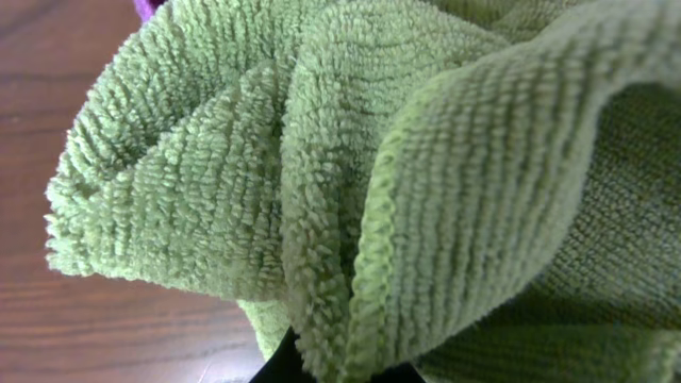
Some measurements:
the point at <389, 344> vs the point at <109, 312>, which is further away
Use a full sentence.
=> Between the point at <389, 344> and the point at <109, 312>, the object deeper in the scene is the point at <109, 312>.
Check which of the point at <209, 251> and the point at <18, 82> is farther from the camera. Use a full sentence.
=> Between the point at <209, 251> and the point at <18, 82>, the more distant from the lens is the point at <18, 82>.
please estimate depth for the point at <100, 296>
Use a full sentence.
=> The camera is separated from the point at <100, 296> by 7.3 inches.
Say the depth of the point at <22, 340>. Use a full sentence.
=> The point at <22, 340> lies at roughly 7.4 inches from the camera.
